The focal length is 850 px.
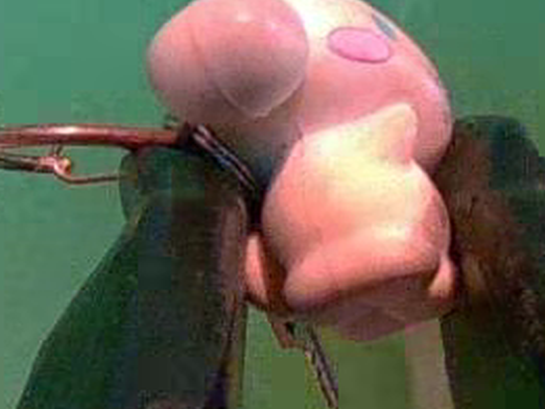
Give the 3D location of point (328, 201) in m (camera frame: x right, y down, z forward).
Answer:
(0.006, 0.000, 0.083)

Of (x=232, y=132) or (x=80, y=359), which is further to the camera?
(x=232, y=132)

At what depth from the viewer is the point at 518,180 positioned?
0.080m

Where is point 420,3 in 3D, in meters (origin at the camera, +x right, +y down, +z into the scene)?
(0.021, -0.029, 0.119)

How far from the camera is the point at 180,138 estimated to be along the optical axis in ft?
0.298

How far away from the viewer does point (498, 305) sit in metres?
0.073

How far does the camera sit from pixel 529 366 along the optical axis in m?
0.067

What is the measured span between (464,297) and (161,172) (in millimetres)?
32

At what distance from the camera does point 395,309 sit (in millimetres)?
85

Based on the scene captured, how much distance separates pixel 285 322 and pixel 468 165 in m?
0.025

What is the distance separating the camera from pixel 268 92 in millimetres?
85

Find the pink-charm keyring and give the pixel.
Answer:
(301, 153)

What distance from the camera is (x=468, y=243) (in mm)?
80

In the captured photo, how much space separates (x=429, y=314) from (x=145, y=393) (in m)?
0.034

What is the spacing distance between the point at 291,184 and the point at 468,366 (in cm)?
2.4

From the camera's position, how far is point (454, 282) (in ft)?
0.276
